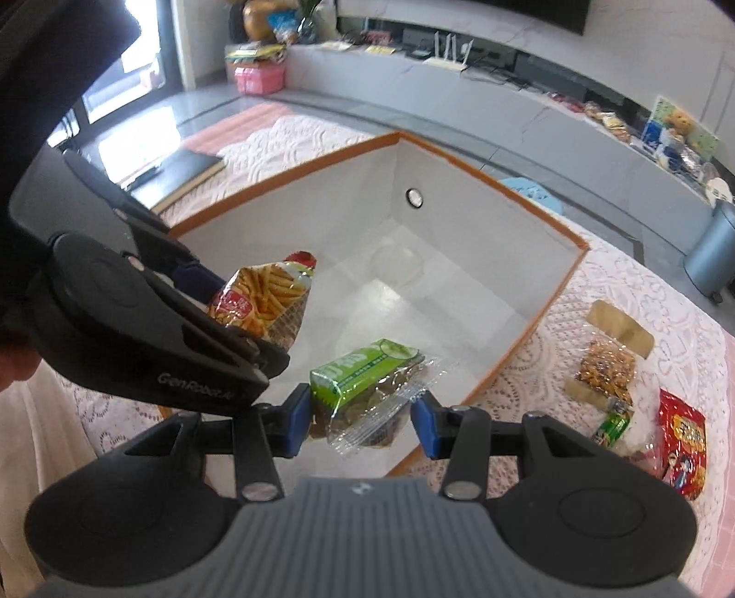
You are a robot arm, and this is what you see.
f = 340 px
> is point (137,335) closer than 30 millimeters to the camera
True or false?
false
> Do you see a green snack pack anywhere? True or false?
true
